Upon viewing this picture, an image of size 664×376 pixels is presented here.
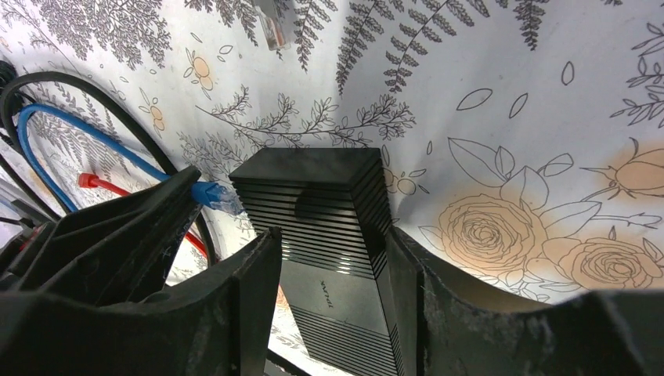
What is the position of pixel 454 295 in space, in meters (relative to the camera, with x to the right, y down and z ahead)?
(0.026, 0.022, 0.073)

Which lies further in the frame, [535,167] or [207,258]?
[207,258]

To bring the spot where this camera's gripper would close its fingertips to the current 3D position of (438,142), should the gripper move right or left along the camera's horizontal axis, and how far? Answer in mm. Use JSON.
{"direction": "right", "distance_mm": 40}

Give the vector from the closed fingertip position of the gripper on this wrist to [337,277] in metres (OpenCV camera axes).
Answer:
(0.002, 0.022, 0.009)

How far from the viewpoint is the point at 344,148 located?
5.86 inches

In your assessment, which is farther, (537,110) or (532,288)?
(532,288)

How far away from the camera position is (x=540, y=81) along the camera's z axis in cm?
10.0

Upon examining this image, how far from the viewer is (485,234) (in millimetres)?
138

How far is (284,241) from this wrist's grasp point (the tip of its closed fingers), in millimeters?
28

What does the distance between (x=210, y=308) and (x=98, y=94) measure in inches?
8.74

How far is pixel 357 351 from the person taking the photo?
0.189 metres

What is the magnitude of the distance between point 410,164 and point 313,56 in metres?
0.058

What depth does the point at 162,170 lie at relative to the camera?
0.792ft

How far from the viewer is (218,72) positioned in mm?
163

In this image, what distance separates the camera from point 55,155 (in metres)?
0.333

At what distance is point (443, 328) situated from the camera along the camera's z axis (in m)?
0.070

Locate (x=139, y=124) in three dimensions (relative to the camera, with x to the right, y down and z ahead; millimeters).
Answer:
(-130, -44, 224)

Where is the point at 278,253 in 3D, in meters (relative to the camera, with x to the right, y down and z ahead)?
(-0.023, 0.025, 0.137)

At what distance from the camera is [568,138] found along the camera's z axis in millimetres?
104

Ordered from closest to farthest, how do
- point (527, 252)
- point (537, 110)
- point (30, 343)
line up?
point (30, 343), point (537, 110), point (527, 252)

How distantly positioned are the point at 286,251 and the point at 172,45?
118mm

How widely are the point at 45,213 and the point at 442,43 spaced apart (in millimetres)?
595

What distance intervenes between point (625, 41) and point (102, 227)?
228 millimetres

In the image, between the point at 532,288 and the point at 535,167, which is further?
the point at 532,288

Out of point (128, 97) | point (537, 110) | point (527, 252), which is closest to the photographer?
point (537, 110)

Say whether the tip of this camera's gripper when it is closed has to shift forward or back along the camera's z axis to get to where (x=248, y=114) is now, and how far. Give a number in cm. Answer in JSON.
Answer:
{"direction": "forward", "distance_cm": 1.9}

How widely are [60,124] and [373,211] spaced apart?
0.982 feet
